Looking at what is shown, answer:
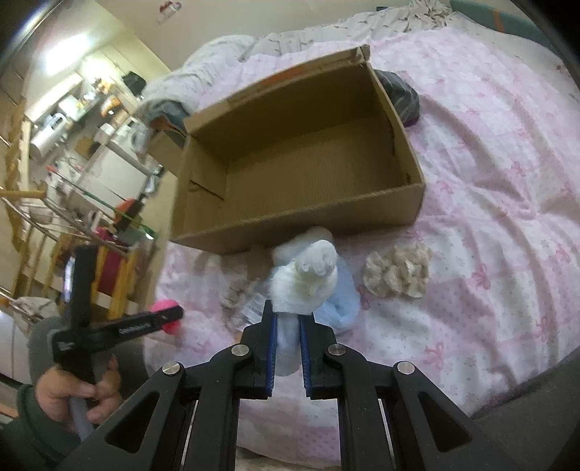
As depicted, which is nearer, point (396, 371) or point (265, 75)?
point (396, 371)

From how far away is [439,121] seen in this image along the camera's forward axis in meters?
0.25

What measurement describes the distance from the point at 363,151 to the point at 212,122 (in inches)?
8.68

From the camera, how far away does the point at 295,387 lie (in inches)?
7.45

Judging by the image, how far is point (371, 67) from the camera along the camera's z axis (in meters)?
0.18

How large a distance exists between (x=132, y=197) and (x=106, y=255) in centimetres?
126.9

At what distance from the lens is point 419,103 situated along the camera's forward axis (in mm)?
258

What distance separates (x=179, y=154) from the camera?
861 millimetres

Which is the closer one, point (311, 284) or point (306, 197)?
point (311, 284)

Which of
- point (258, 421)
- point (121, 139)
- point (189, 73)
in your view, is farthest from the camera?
point (121, 139)

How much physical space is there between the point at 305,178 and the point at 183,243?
0.19 meters

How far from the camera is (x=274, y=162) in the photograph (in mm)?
332

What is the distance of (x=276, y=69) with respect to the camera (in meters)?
0.62

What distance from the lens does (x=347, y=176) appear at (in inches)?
10.68

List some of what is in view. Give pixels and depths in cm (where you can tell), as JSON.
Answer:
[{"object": "clear plastic wrapper", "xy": [250, 307]}, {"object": "white soft toy", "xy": [307, 283], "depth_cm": 10.4}, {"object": "cream scrunchie", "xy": [397, 270], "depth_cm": 17.2}, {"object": "light blue plush", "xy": [339, 304], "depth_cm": 19.1}]

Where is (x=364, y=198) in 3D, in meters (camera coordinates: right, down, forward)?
(0.058, -0.040, 0.161)

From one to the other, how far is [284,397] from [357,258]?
0.16 meters

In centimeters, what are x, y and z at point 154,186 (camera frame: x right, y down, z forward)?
(-143.8, -70.0, 201.3)
